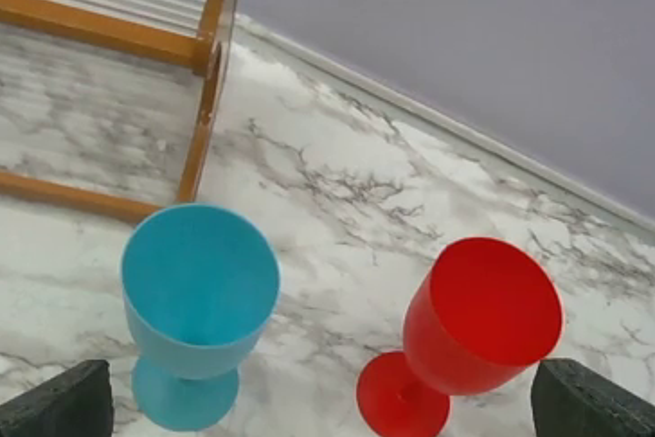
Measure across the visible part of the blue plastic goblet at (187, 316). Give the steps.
Real span ≈ 7.5 cm
Edge pixels: (127, 323), (272, 308)
Span in pixels = √((272 − 127)² + (323 − 308)²) = 146 px
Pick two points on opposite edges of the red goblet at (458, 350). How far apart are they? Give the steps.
Real span ≈ 6.8 cm
Edge pixels: (417, 293), (486, 389)
Span in pixels = √((486 − 417)² + (389 − 293)²) = 118 px
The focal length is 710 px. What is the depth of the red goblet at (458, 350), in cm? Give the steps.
Depth = focal length × real span / span in pixels = 710 × 6.8 / 118 = 40.9 cm
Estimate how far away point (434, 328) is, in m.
0.393
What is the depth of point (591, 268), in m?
0.651
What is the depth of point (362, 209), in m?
0.616
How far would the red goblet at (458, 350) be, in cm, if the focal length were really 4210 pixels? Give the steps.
Depth = focal length × real span / span in pixels = 4210 × 6.8 / 118 = 242.6 cm
